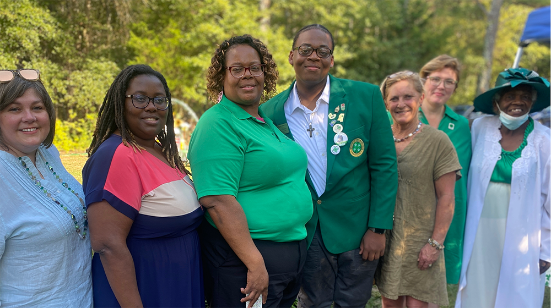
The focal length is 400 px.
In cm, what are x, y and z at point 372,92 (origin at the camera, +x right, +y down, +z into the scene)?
(67, -43, 279)

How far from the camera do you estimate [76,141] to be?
3.61 metres

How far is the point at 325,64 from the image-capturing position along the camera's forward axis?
2.74 m

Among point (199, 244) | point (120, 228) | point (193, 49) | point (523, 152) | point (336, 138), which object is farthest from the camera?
point (193, 49)

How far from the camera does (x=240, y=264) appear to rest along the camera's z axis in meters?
2.14

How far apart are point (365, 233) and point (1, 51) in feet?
10.7

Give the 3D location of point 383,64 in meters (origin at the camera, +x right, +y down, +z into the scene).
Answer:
(4.31, -3.60, 16.16)

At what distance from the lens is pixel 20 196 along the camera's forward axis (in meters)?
1.81

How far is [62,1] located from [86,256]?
9.03 ft

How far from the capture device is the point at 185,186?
84.6 inches

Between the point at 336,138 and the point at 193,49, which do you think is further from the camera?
the point at 193,49

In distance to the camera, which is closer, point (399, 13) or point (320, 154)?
point (320, 154)

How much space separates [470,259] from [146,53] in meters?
3.95

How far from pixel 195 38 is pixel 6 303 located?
4.58m

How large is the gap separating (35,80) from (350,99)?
1.88 m

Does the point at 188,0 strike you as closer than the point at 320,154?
No

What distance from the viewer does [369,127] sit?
9.12 feet

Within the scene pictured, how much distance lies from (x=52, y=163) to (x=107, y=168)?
460mm

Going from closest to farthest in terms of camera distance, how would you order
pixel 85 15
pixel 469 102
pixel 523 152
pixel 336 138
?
pixel 336 138 < pixel 523 152 < pixel 85 15 < pixel 469 102

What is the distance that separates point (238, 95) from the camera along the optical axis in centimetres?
229

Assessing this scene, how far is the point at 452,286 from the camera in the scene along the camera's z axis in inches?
208

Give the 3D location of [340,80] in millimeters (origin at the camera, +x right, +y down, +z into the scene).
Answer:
(470, -534, 2908)

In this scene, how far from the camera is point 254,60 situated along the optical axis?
7.57 feet
